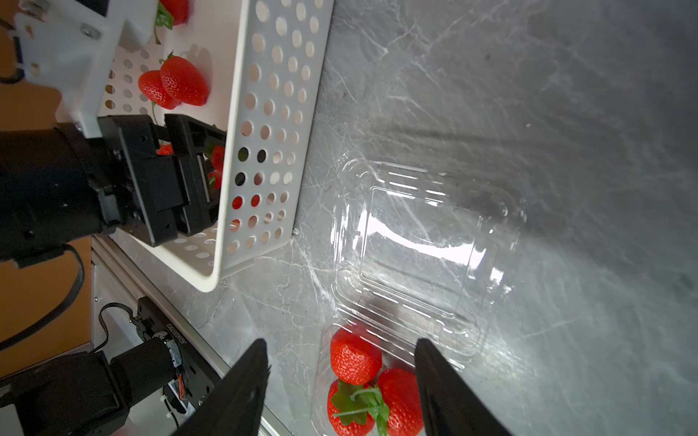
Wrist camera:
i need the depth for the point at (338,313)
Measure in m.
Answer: 0.213 metres
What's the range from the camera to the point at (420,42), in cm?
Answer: 15.9 centimetres
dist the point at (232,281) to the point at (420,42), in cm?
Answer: 27.9 centimetres
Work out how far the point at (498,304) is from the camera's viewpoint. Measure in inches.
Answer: 6.0 inches
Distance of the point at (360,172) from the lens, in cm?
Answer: 18.9 centimetres
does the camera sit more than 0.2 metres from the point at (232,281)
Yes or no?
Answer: Yes
